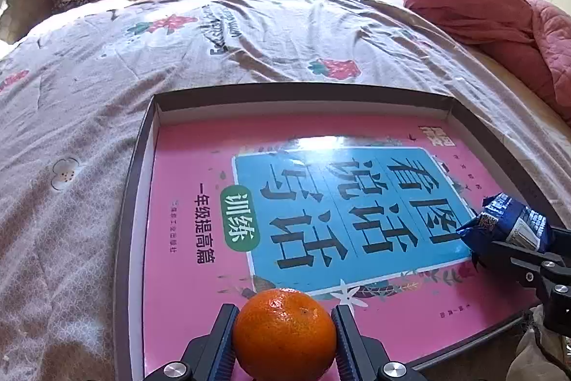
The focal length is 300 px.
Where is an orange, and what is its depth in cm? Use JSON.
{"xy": [283, 332], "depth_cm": 9.2}
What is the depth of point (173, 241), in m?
0.161
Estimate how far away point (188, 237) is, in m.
0.164
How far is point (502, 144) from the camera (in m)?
0.223
